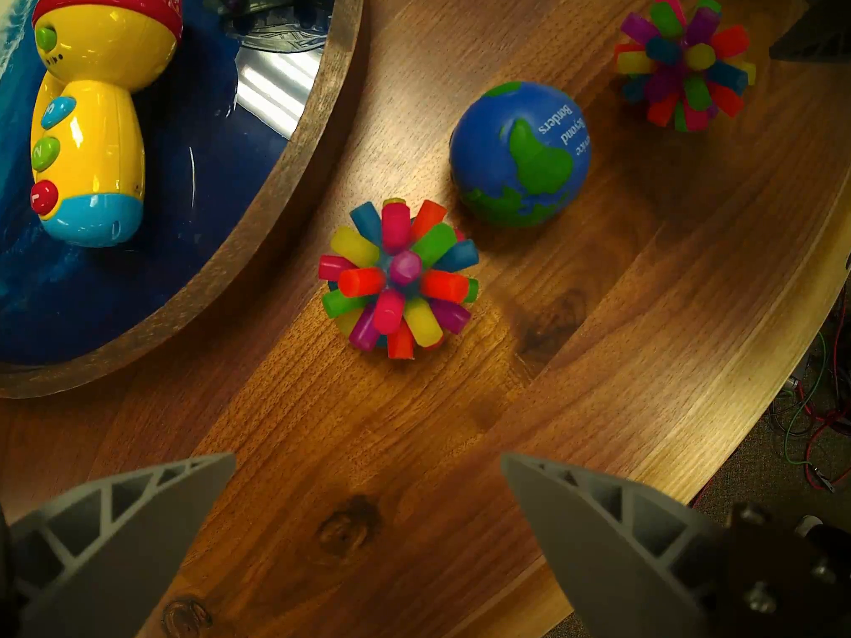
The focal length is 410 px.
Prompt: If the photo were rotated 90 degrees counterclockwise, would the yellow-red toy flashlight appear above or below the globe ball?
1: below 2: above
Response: 1

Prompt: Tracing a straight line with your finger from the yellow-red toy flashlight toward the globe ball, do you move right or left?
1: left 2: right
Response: 2

